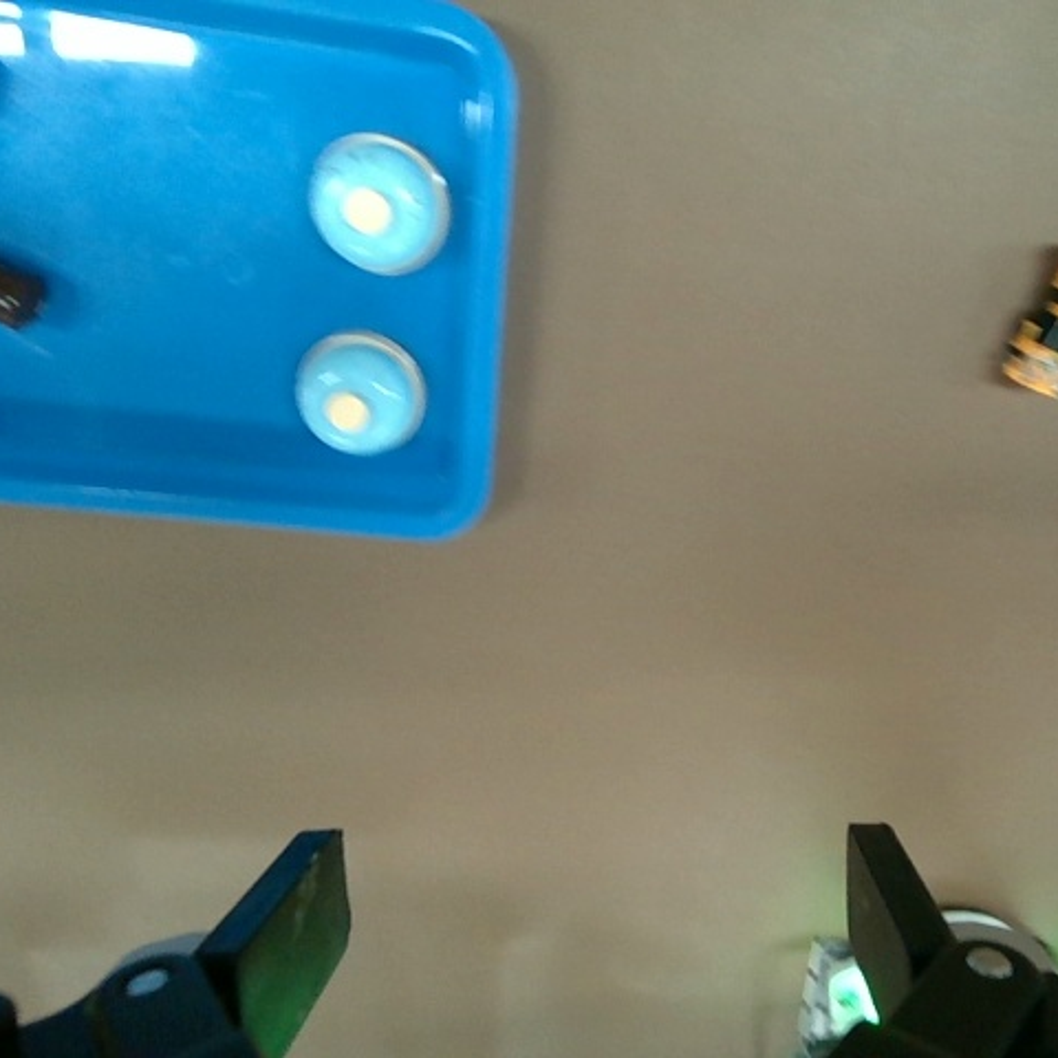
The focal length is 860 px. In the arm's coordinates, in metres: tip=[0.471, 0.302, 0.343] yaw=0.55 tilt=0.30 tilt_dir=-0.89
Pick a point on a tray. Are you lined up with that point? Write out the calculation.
Tray: pixel (135, 144)
Where the gripper would land: (602, 391)
Gap right in the image ≈ -0.225 m
Gap up in the image ≈ 0.131 m
Image right, in the arm's axes = (cos(yaw), sin(yaw)) = (cos(0.55), sin(0.55)) = (0.853, 0.523)
Image up, in the arm's axes = (-sin(yaw), cos(yaw)) = (-0.523, 0.853)
Move = gap right × image right + gap up × image up = -0.225 × (0.853, 0.523) + 0.131 × (-0.523, 0.853) = (-0.260, -0.006) m
New position = tip + move = (0.471, 0.302) + (-0.260, -0.006) = (0.211, 0.296) m
Distance to move = √((-0.260)² + (-0.006)²) = 0.260 m
Lined up (within 0.02 m)? 0.260 ≥ 0.02, so no
